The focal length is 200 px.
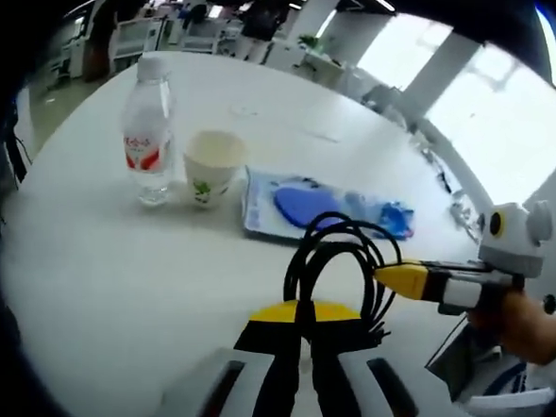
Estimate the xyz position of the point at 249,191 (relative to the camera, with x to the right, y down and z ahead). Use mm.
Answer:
(-38, -22, 265)

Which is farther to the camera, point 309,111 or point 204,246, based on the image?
point 309,111

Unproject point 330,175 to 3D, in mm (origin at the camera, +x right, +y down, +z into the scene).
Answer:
(108, -68, 400)

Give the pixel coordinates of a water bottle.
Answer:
(147, 141)

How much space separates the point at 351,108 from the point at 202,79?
68.9cm

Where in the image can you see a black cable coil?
(340, 266)

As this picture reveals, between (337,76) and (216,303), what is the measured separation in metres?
3.612

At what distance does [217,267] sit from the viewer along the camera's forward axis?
214 mm

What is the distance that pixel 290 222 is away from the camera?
0.921 ft

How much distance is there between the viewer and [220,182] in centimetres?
21.5

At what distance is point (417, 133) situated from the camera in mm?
1084

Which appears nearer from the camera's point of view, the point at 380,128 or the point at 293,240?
the point at 293,240

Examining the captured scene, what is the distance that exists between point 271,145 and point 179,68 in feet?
1.712

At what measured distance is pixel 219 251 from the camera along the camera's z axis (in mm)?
226

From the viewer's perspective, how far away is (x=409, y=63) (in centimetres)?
211.3

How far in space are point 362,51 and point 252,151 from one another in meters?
4.590

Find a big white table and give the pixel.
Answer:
[99,266]

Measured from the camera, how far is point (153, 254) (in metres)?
0.192

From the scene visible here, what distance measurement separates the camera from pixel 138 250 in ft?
0.611

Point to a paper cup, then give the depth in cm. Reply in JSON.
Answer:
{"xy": [210, 165], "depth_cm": 18.9}

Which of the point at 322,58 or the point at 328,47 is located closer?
the point at 322,58
